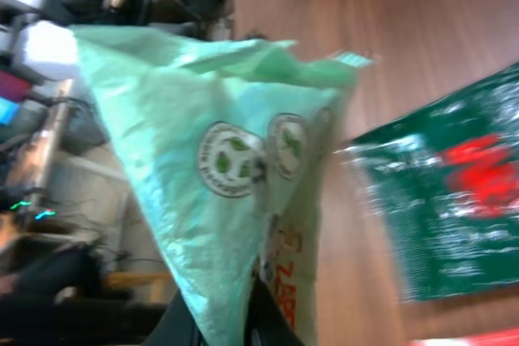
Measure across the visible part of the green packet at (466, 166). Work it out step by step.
True size ≈ 13.6 cm
Opposite edges: (440, 99), (511, 281)
Size in the image = √((511 - 440)² + (281 - 99)²) = 195 px
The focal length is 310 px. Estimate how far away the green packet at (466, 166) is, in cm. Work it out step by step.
Depth = focal length × true size / size in the image = 310 × 13.6 / 195 = 21.6 cm
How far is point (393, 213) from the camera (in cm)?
24.4
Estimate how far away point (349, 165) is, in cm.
30.2
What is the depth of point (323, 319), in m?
0.274
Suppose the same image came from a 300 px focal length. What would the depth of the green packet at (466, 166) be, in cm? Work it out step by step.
Depth = focal length × true size / size in the image = 300 × 13.6 / 195 = 20.9 cm
